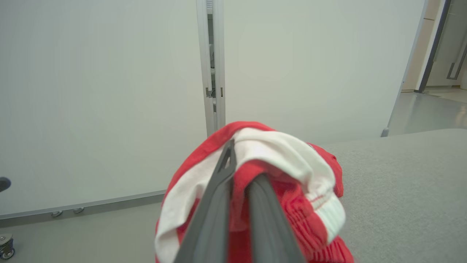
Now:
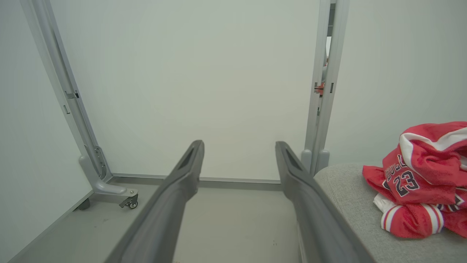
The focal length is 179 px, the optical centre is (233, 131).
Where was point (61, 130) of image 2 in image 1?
out of view
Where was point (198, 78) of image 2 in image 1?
[74, 86]
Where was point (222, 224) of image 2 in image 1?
[128, 247]
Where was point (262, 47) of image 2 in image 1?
[146, 51]
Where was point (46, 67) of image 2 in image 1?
out of view
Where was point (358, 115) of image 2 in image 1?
[247, 113]
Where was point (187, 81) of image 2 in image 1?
[59, 90]
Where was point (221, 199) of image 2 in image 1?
[127, 219]
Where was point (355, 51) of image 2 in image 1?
[235, 56]
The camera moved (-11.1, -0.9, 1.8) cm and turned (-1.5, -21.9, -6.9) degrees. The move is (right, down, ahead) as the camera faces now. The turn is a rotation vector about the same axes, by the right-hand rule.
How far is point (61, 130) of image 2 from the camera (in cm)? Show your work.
Same point in image 1: out of view, so can't triangulate
Depth by eye ≈ 63.2 cm
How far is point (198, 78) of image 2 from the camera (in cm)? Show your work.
Same point in image 1: (74, 86)
Lens distortion: too large to triangulate
Depth by eye ≈ 64.6 cm
